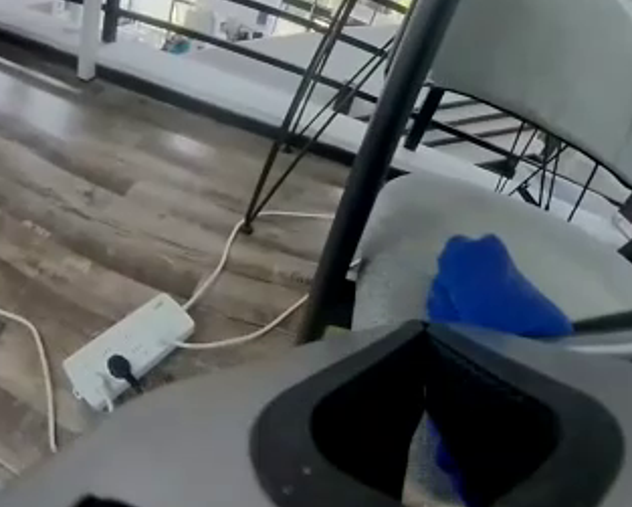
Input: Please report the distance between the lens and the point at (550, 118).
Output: approx. 0.345 m
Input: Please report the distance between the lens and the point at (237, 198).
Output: approx. 0.864 m
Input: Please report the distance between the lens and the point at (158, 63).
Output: approx. 1.114 m
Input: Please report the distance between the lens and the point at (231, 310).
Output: approx. 0.642 m
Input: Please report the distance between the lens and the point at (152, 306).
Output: approx. 0.581 m
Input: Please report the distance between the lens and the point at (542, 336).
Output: approx. 0.110 m
